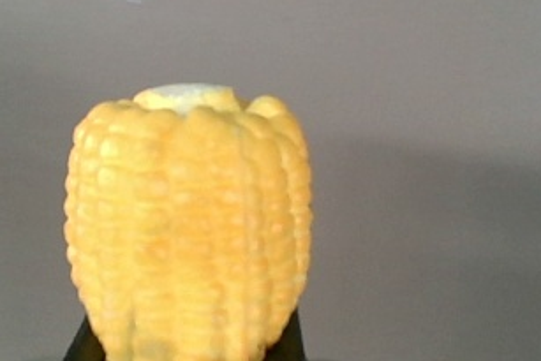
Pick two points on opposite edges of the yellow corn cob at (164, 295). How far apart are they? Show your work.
True span ≈ 4.3 cm
Edges: (80, 295), (300, 295)
Span in the image = 300 - 80 = 220 px
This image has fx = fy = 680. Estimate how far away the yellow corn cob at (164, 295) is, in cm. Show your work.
Depth = focal length * true span / span in the image = 680 * 4.3 / 220 = 13.3 cm
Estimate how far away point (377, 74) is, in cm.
34.1
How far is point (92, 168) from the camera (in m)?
0.129
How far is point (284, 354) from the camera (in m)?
0.129
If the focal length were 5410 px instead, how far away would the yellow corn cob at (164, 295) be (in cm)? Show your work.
Depth = focal length * true span / span in the image = 5410 * 4.3 / 220 = 105.7 cm
